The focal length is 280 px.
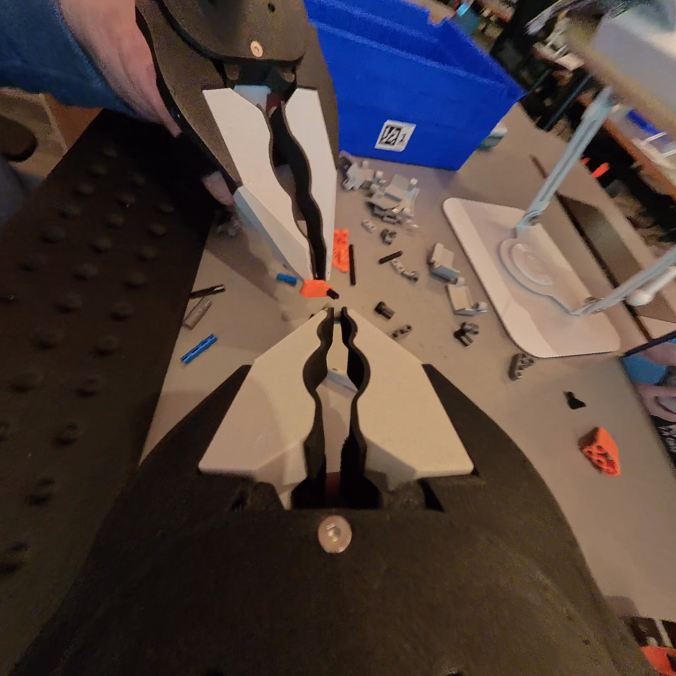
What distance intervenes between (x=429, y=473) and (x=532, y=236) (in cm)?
42.6

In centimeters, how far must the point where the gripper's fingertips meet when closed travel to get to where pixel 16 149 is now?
56.5

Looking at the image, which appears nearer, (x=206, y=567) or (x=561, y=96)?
(x=206, y=567)

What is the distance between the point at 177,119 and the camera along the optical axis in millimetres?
130

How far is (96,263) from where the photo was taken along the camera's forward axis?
0.165 m

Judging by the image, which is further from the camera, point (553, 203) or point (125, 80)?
point (553, 203)

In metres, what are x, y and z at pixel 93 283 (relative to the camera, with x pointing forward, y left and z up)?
(0.159, 0.137, 0.031)

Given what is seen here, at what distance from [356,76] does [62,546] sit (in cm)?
38.4

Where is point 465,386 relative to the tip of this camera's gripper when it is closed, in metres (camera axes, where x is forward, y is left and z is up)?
(0.077, -0.103, -0.054)

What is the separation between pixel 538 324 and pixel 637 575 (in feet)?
0.663

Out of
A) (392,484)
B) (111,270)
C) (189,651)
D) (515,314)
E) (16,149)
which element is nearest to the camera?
(189,651)

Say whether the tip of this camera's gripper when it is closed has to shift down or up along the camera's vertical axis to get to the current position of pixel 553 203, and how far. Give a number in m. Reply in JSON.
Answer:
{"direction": "up", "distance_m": 0.206}

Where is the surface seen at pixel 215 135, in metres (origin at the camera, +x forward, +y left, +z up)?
(0.131, 0.057, 0.094)

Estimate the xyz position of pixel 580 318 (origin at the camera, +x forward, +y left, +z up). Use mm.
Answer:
(318, -272, 22)

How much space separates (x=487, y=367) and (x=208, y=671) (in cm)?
25.7

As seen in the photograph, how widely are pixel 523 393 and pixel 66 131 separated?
87.8 cm

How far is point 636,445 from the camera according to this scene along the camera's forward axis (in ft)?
0.830

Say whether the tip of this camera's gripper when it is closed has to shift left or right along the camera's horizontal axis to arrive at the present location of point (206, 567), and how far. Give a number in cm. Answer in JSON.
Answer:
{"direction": "left", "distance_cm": 2.1}

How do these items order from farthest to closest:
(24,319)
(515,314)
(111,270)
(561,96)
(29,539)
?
(561,96) → (515,314) → (111,270) → (24,319) → (29,539)

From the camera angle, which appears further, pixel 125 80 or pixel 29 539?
pixel 125 80

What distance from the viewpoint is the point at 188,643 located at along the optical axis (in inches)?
1.50

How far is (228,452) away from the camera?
67 mm

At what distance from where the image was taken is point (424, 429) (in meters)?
0.073

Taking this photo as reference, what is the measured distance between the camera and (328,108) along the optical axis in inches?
6.40

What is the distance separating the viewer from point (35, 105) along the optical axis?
1.260 meters

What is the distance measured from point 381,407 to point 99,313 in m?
0.161

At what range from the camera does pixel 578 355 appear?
11.48 inches
